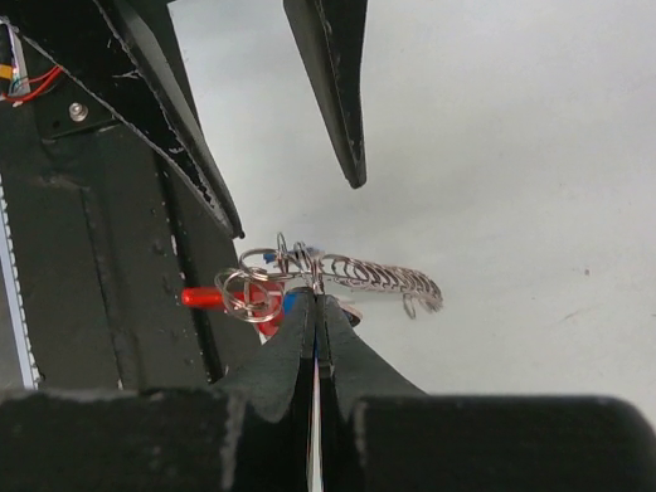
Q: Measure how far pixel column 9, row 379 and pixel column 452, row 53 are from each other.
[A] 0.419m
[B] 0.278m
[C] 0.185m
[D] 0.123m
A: [A]
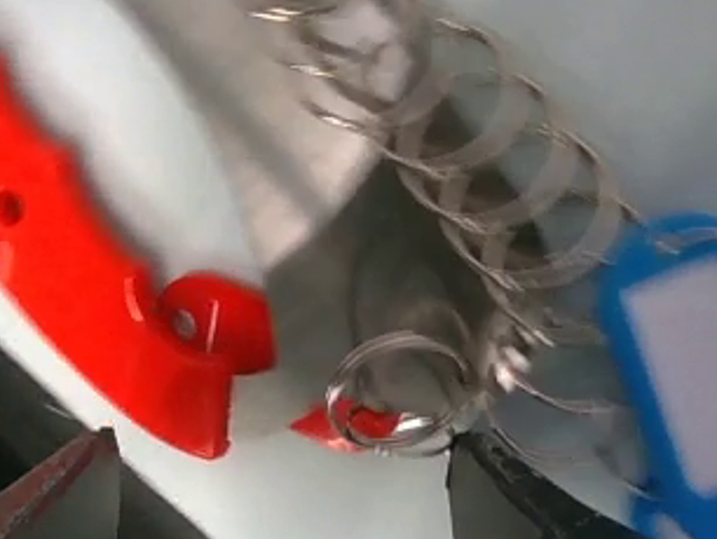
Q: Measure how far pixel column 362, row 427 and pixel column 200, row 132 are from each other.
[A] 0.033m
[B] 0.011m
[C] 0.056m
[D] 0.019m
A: [C]
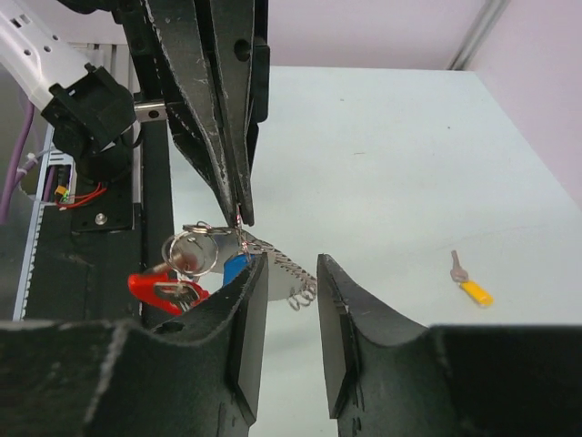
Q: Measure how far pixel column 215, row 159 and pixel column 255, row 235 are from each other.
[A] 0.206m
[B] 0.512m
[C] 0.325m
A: [C]
